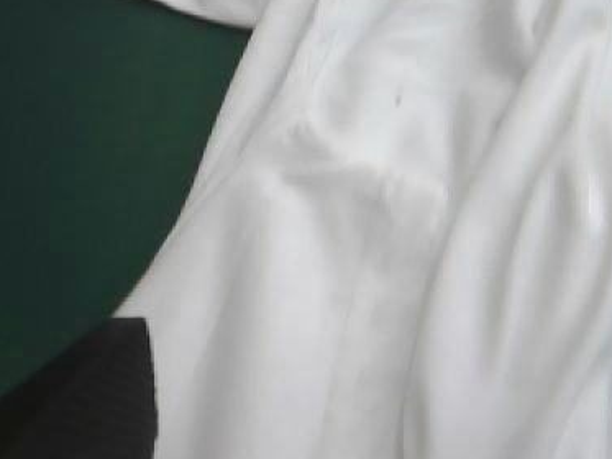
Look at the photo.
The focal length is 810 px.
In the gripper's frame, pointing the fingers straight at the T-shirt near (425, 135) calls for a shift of 1.5 cm right and 2.4 cm down.
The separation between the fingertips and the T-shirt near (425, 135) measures 17.9 cm.
